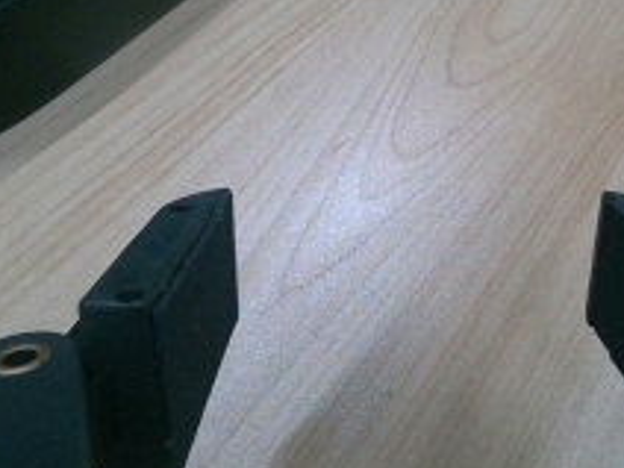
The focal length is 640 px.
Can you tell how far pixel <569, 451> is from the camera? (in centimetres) Roughly 11.8 cm from the viewpoint.
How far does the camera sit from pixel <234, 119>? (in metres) Close to 0.172 m.
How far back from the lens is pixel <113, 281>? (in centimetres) I'd say 7.5 cm.
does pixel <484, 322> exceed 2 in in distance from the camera yes
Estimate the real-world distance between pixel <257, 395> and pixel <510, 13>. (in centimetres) ~13.3 cm
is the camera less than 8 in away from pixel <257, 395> yes
